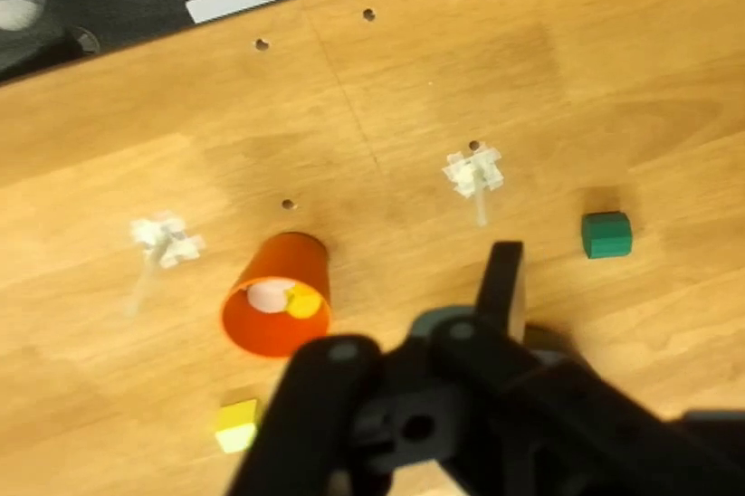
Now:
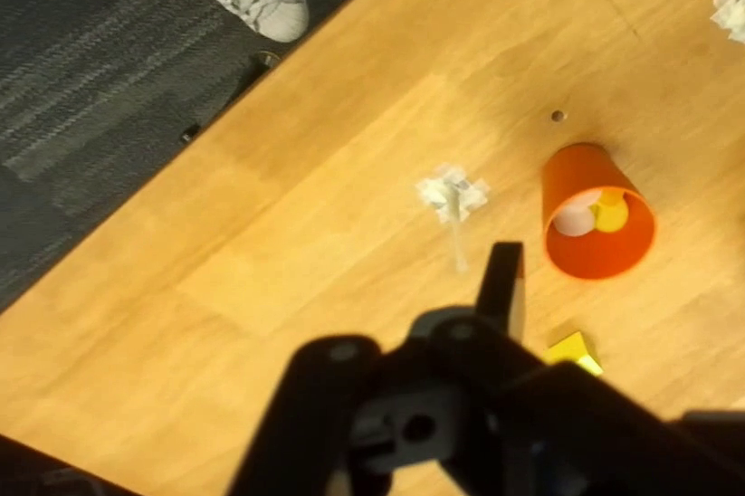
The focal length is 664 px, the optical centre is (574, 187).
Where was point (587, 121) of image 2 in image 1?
[313, 217]
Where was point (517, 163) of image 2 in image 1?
[239, 232]
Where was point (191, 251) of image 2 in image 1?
out of view
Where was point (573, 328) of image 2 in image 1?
[251, 394]
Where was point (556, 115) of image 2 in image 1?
[286, 203]
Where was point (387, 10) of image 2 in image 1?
[153, 69]
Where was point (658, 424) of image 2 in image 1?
on the gripper
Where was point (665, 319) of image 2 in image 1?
hidden
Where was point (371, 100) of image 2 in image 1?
[112, 136]
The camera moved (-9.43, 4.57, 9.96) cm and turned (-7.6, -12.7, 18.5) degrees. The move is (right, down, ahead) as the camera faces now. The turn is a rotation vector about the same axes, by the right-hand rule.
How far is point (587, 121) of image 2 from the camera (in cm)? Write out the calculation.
Match in image 1: (313, 217)
Lens distortion: small
With the camera's turn undone = (313, 217) rotated by (7.6, 12.7, -18.5) degrees = (478, 184)
Shift in x = 478 - 587 = -109 px
Pixels from centre = 478 - 574 = -96 px
Depth = (focal length * move right - pixels from centre * move ahead) / shift = (664 * (-9.43) - (-96) * 9.96) / (-109) = (-6261.52 - (-956.16)) / (-109) = -5305.36 / (-109) = 48.7 cm
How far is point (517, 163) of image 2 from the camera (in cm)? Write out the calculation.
Match in image 1: (239, 232)
Lens distortion: small
With the camera's turn undone = (239, 232) rotated by (7.6, 12.7, -18.5) degrees = (422, 218)
Shift in x = 422 - 517 = -95 px
Pixels from centre = 422 - 574 = -152 px
Depth = (focal length * move right - pixels from centre * move ahead) / shift = (664 * (-9.43) - (-152) * 9.96) / (-95) = (-6261.52 - (-1513.92)) / (-95) = -4747.6 / (-95) = 50.0 cm
